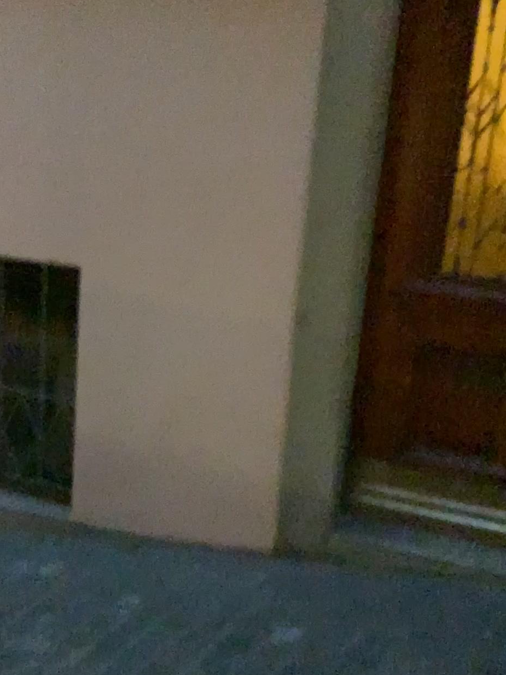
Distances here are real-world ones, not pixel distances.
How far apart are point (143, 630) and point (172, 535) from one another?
0.66m

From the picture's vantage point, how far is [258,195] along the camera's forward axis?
9.34 feet

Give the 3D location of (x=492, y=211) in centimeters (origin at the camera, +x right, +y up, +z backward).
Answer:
(76, 40, -287)

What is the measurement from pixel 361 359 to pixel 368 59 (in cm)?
96

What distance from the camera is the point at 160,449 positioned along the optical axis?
312cm

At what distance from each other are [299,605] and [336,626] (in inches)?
6.4

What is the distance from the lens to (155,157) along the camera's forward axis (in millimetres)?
2928

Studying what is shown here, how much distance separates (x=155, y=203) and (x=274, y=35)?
2.16 feet

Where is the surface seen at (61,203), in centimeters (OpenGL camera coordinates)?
(-67, 47, -307)

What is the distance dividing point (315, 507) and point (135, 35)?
1.67m

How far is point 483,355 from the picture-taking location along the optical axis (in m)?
2.93

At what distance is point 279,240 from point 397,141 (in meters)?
0.50

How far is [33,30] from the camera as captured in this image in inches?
118

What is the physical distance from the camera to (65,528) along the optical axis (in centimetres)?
326

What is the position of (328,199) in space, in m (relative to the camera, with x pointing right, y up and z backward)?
(0.23, 0.43, -2.75)

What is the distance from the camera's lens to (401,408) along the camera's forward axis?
3023 mm

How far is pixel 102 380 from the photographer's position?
10.3 feet

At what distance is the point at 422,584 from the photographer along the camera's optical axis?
8.95ft
